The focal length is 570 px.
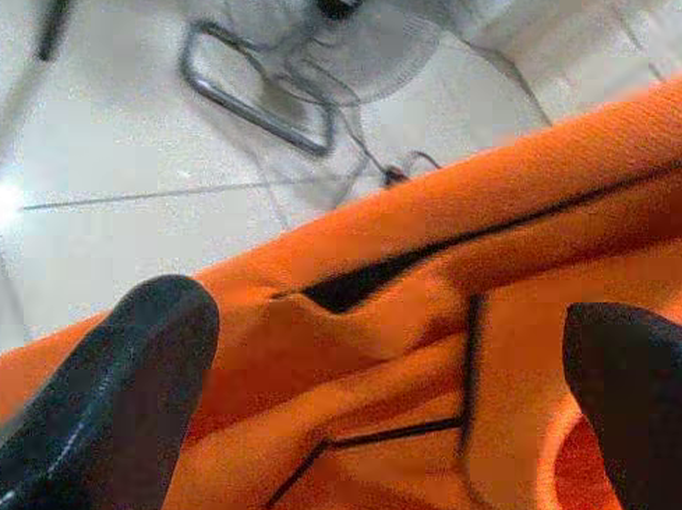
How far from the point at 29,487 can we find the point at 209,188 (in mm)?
1011

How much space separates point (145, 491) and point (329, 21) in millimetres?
1116

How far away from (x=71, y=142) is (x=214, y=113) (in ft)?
1.00

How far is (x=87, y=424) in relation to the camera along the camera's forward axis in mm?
61

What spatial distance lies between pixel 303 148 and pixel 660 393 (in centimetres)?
122.9

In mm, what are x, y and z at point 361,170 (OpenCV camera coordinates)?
(51, -207, 1383)

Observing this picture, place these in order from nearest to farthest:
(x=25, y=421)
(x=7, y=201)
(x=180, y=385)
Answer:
1. (x=25, y=421)
2. (x=180, y=385)
3. (x=7, y=201)

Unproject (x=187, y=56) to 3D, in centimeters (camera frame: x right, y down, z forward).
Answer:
(-30.9, -40.0, 112.8)

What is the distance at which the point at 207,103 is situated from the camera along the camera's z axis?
3.675ft

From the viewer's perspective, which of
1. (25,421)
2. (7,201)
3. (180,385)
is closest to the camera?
(25,421)

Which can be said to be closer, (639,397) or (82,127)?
(639,397)

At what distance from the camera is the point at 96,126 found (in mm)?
938

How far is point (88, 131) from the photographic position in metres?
0.93

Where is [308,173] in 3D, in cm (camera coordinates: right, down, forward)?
(-7.1, -18.1, 124.7)

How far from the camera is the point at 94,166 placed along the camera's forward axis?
0.91 m

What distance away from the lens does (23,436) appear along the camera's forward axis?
2.30 inches

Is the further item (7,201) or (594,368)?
(7,201)

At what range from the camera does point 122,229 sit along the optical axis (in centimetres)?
89.9

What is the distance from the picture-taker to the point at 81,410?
0.204ft

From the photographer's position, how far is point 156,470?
77 millimetres

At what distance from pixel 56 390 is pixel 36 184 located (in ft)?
2.94

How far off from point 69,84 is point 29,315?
0.40m

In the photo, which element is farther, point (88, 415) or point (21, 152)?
point (21, 152)
